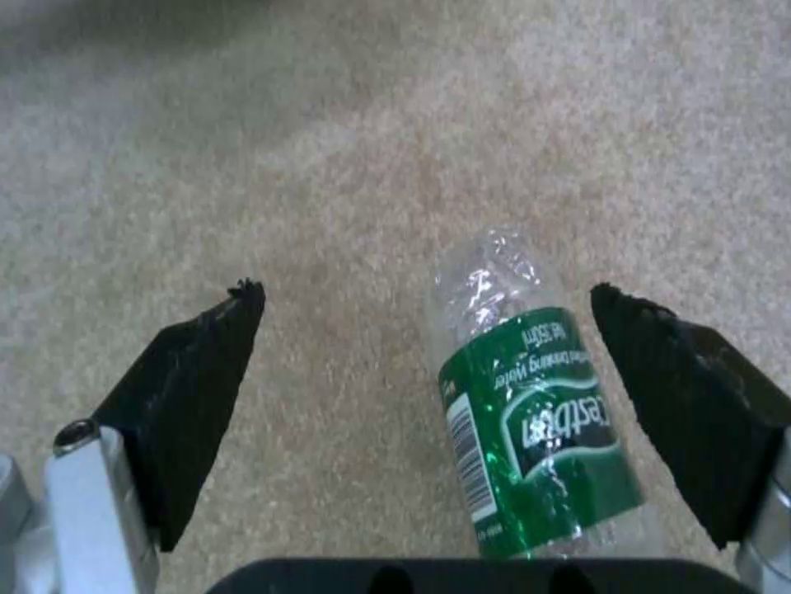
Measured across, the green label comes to 52 millimetres.
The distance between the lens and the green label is 125 millimetres.
